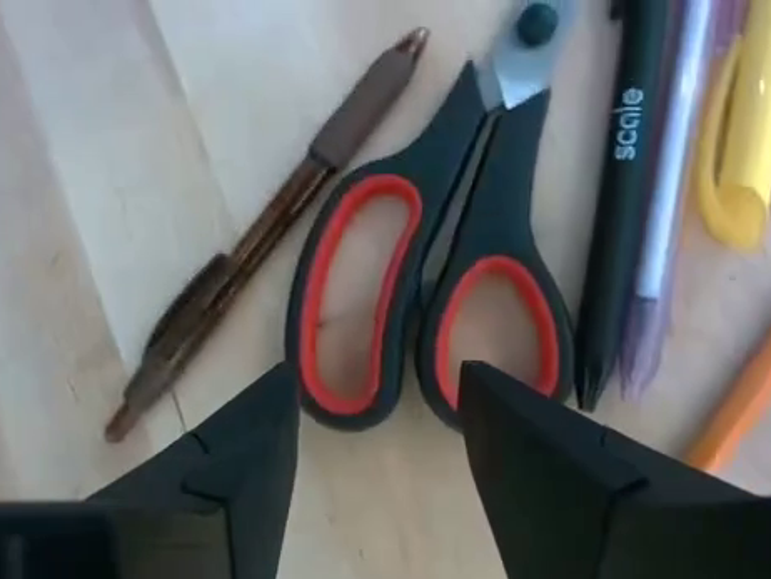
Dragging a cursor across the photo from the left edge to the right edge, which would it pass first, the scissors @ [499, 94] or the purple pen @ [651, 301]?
the scissors
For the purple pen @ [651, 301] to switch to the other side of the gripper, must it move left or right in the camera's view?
left
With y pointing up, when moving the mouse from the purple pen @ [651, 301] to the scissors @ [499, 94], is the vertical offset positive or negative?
positive
